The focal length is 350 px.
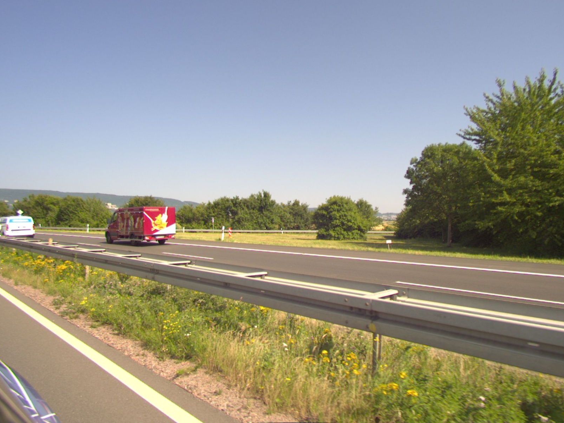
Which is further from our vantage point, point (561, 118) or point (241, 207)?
point (241, 207)

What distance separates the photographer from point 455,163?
27.3 meters

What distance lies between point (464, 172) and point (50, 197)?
3339 inches

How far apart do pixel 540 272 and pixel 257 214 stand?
66.3 m

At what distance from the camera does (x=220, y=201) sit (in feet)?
243

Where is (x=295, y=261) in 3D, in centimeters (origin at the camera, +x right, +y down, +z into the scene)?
(53, 187, 1339)

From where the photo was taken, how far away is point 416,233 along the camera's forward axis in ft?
184

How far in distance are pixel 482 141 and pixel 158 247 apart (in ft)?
75.5

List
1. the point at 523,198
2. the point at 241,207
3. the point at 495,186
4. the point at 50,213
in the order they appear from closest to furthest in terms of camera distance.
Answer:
the point at 523,198
the point at 495,186
the point at 241,207
the point at 50,213

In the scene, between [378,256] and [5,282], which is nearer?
[5,282]

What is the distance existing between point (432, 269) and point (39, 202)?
9097 centimetres

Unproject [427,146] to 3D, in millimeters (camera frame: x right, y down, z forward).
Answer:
(12412, -5400, 29487)

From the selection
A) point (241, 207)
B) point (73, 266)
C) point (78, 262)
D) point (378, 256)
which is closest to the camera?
point (78, 262)

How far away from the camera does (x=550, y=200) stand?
19.4 meters

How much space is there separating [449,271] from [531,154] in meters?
15.3

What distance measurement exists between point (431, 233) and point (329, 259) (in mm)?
41813

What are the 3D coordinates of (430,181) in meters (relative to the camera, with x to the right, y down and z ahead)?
(13.50, -2.68, 31.22)

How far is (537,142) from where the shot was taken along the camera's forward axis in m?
21.7

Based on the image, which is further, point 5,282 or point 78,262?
point 5,282

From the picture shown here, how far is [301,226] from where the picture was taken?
7533 centimetres

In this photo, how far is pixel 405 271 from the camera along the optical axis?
1051 centimetres

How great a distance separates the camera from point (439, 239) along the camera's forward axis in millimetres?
49077

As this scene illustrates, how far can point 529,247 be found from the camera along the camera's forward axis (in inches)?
893
